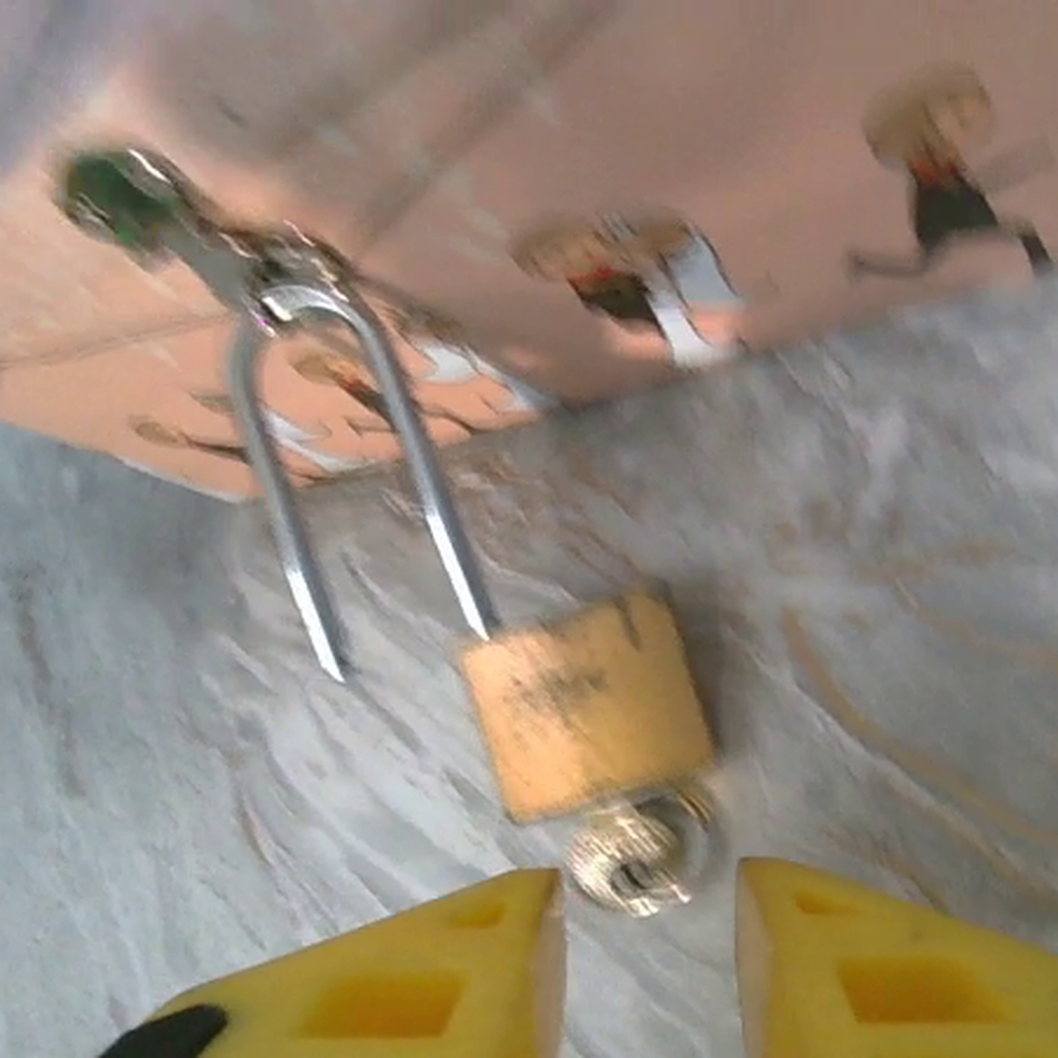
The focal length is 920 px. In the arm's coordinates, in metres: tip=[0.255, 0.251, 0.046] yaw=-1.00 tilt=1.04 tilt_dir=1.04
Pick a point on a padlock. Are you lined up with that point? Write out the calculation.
Padlock: pixel (588, 705)
Where the gripper would land, going straight down: (788, 919)
Gap right in the picture ~ -0.015 m
Gap up in the picture ~ 0.026 m
Picture right, in the arm's axes = (cos(yaw), sin(yaw)) = (cos(-1.00), sin(-1.00)) = (0.540, -0.841)
Picture up, in the arm's axes = (-sin(yaw), cos(yaw)) = (0.841, 0.540)
Move = gap right * picture right + gap up * picture up = -0.015 * (0.540, -0.841) + 0.026 * (0.841, 0.540) = (0.014, 0.027) m
New position = tip + move = (0.255, 0.251) + (0.014, 0.027) = (0.269, 0.278) m
Length of the move = sqrt(0.014**2 + 0.027**2) = 0.030 m
Lined up (within 0.02 m)? 0.030 >= 0.02, so no
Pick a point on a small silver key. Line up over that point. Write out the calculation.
Small silver key: pixel (640, 848)
Where the gripper would land, going straight down: (788, 919)
Gap right in the picture ~ -0.022 m
Gap up in the picture ~ 0.010 m
Picture right, in the arm's axes = (cos(yaw), sin(yaw)) = (cos(-1.00), sin(-1.00)) = (0.540, -0.841)
Picture up, in the arm's axes = (-sin(yaw), cos(yaw)) = (0.841, 0.540)
Move = gap right * picture right + gap up * picture up = -0.022 * (0.540, -0.841) + 0.010 * (0.841, 0.540) = (-0.003, 0.024) m
New position = tip + move = (0.255, 0.251) + (-0.003, 0.024) = (0.252, 0.275) m
Length of the move = sqrt((-0.003)**2 + 0.024**2) = 0.024 m
Lined up already (within 0.02 m)? 0.024 >= 0.02, so no
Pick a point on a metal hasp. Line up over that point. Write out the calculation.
Metal hasp: pixel (242, 249)
Where the gripper would land, going straight down: (788, 919)
Gap right in the picture ~ -0.034 m
Gap up in the picture ~ 0.080 m
Picture right, in the arm's axes = (cos(yaw), sin(yaw)) = (cos(-1.00), sin(-1.00)) = (0.540, -0.841)
Picture up, in the arm's axes = (-sin(yaw), cos(yaw)) = (0.841, 0.540)
Move = gap right * picture right + gap up * picture up = -0.034 * (0.540, -0.841) + 0.080 * (0.841, 0.540) = (0.049, 0.072) m
New position = tip + move = (0.255, 0.251) + (0.049, 0.072) = (0.304, 0.323) m
Length of the move = sqrt(0.049**2 + 0.072**2) = 0.087 m
Lined up already (within 0.02 m)? 0.087 >= 0.02, so no
